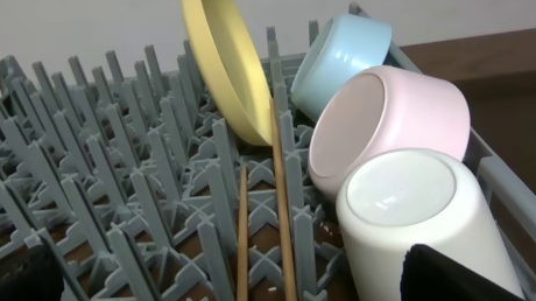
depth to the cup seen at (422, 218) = 139mm
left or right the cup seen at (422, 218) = Right
